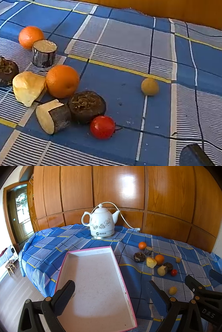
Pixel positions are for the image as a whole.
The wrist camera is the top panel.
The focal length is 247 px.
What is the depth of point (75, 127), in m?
0.273
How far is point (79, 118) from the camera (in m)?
0.268
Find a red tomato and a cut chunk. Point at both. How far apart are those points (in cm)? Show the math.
Red tomato: pixel (103, 126), depth ≈ 25.5 cm
Cut chunk: pixel (53, 116), depth ≈ 24.6 cm
Gap across the image ≈ 5.3 cm
Depth gap = 25.5 - 24.6 = 0.9 cm
Straight-line distance = √(gap across the image² + depth gap²) = √(5.3² + 0.9²) = 5.4 cm
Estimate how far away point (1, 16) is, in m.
0.459
